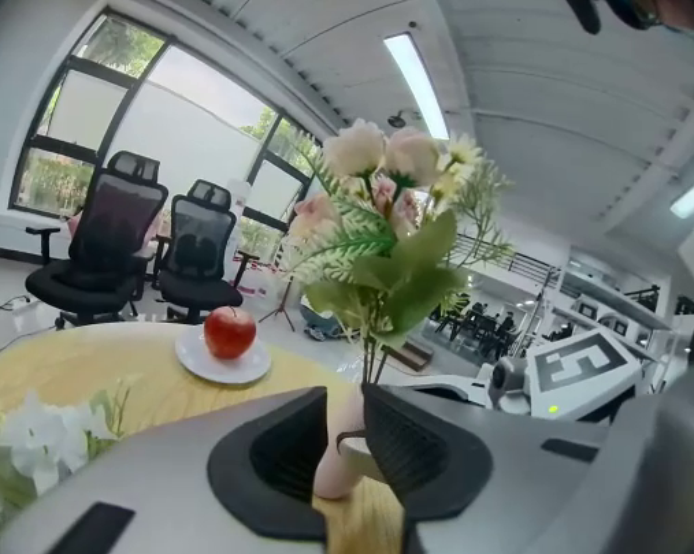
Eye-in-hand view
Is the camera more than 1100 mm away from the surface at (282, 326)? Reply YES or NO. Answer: YES
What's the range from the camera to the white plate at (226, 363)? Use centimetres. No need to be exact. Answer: 26 cm
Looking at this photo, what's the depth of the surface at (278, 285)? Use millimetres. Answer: 2440 mm
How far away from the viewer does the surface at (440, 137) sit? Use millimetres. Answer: 1835 mm
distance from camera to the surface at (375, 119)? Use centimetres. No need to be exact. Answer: 244 cm
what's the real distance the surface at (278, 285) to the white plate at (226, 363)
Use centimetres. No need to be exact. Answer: 227 cm
